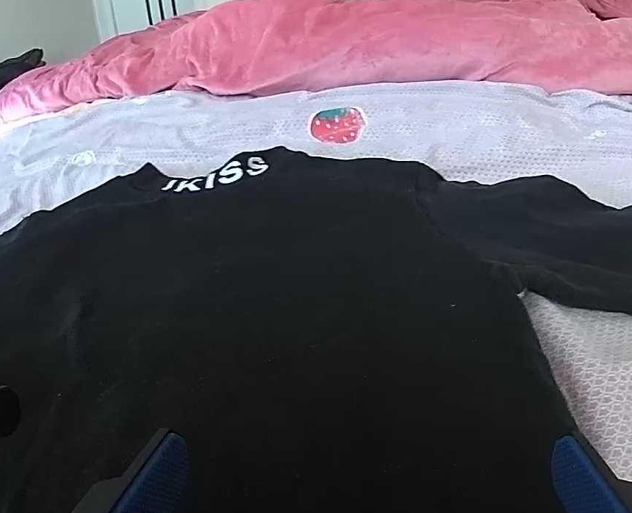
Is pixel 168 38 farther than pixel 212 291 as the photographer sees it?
Yes

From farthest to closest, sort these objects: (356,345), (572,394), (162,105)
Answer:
(162,105) → (356,345) → (572,394)

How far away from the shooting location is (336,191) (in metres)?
0.318

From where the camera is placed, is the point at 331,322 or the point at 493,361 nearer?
the point at 493,361

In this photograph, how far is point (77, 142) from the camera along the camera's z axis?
0.549 metres

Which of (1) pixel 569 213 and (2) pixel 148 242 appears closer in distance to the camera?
(1) pixel 569 213

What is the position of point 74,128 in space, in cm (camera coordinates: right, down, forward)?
(-37.0, -20.1, 60.0)

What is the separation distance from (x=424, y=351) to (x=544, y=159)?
26.2 centimetres

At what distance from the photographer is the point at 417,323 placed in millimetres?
204

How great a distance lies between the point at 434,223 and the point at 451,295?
0.233 ft

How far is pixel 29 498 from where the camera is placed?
14.8 centimetres

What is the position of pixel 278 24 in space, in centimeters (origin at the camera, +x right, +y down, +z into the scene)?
(-6.1, -33.1, 58.3)

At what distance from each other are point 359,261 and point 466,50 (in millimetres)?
394

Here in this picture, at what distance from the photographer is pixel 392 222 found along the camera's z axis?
0.903 ft

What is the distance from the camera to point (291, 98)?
537 mm

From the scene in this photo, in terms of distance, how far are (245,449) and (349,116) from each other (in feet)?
1.232

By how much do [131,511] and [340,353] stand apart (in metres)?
0.130

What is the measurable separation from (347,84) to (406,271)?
0.382m

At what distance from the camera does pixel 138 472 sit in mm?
87

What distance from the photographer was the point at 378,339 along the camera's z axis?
0.655 feet

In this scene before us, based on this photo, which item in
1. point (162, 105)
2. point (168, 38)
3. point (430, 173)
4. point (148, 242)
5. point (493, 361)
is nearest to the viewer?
point (493, 361)

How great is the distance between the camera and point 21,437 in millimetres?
176

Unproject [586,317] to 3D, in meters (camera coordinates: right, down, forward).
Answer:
(0.135, 0.028, 0.195)
